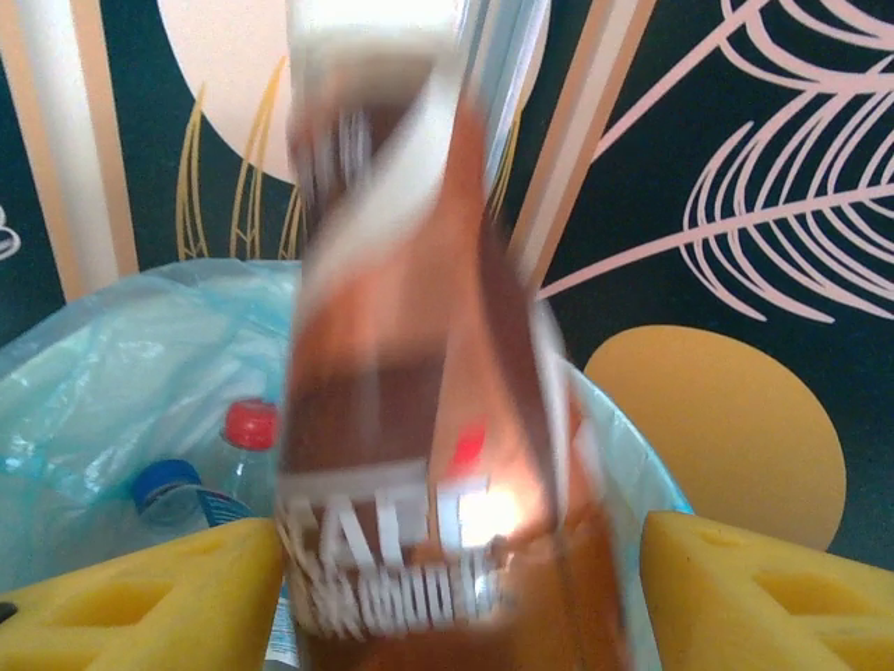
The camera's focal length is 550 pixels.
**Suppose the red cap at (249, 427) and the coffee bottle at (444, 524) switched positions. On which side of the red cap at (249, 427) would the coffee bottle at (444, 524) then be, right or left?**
Left

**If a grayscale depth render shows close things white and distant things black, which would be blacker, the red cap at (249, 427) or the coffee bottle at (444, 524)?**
The red cap

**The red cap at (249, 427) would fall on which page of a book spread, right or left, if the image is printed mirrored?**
Right

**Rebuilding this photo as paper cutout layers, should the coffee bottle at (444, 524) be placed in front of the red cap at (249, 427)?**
Yes

